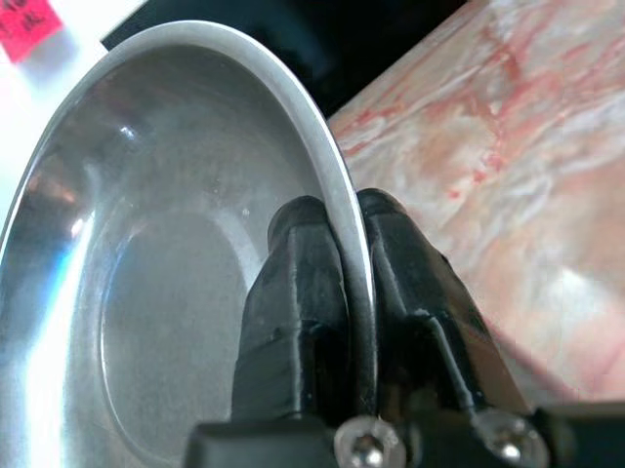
Query: In this picture, how far from the camera is the spot at 122,175?
[A] 0.019 metres
[B] 0.040 metres
[C] 0.170 metres
[D] 0.082 metres
Result: [C]
Query: How far away from the viewer does the spot at 599,165 sit?
[A] 0.260 metres
[B] 0.408 metres
Result: [A]
Query: From the viewpoint of this shot, is the spot at 559,215 under 0.1 metres away?
[A] Yes
[B] No
Result: [B]
Query: How far away from the viewer does the spot at 537,305 sit?
[A] 0.213 metres
[B] 0.455 metres
Result: [A]
Query: Checking: how far is the spot at 109,192 from my camera right now?
[A] 0.311 metres
[B] 0.174 metres
Result: [B]
Query: the spot at 445,214 vs the spot at 337,282, which is further away
[A] the spot at 337,282
[B] the spot at 445,214
Result: [B]
